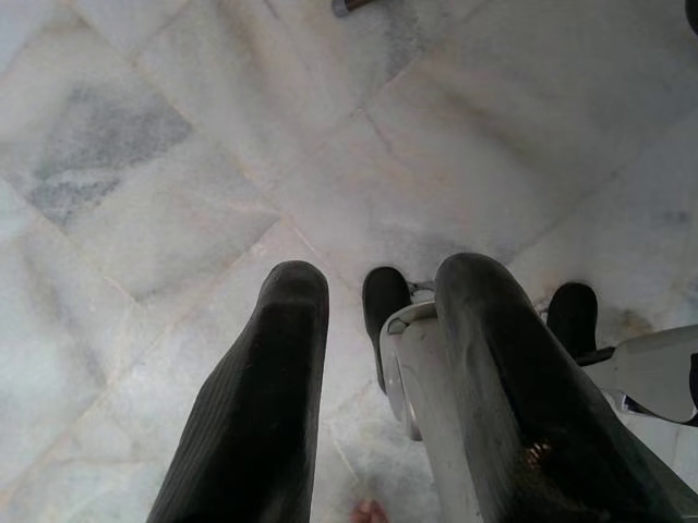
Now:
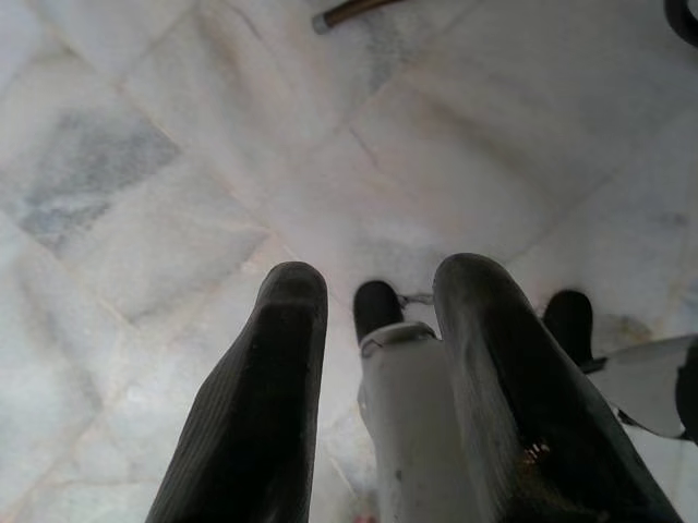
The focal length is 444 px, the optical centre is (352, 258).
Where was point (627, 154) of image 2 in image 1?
[637, 150]
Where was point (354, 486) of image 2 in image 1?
[357, 470]
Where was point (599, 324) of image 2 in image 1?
[603, 316]
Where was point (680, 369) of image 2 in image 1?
[692, 356]
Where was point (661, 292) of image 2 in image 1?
[663, 287]
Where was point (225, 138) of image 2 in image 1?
[239, 118]
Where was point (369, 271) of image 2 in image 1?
[379, 257]
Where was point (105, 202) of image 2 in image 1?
[115, 178]
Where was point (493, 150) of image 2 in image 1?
[506, 142]
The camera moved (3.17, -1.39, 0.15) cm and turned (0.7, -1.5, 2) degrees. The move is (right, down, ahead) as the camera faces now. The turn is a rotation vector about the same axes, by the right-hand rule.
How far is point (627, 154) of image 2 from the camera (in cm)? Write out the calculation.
Same point in image 1: (637, 150)
Lens distortion: small
With the camera's turn undone = (637, 150) rotated by (-0.7, 1.5, -2) degrees = (649, 144)
Parallax in x = 649 - 627 = 22 px
Pixels from centre = 649 - 352 = 297 px
Depth = (focal length * move right - pixels from centre * move ahead) / parallax = (444 * 3.17 - 297 * 0.15) / 22 = (1407.48 - 44.55) / 22 = 1362.93 / 22 = 62.0 cm
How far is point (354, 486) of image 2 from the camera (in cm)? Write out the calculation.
Same point in image 1: (357, 470)
Lens distortion: small
With the camera's turn undone = (357, 470) rotated by (-0.7, 1.5, -2) degrees = (376, 476)
Parallax in x = 376 - 354 = 22 px
Pixels from centre = 376 - 352 = 24 px
Depth = (focal length * move right - pixels from centre * move ahead) / parallax = (444 * 3.17 - 24 * 0.15) / 22 = (1407.48 - 3.6) / 22 = 1403.88 / 22 = 63.8 cm
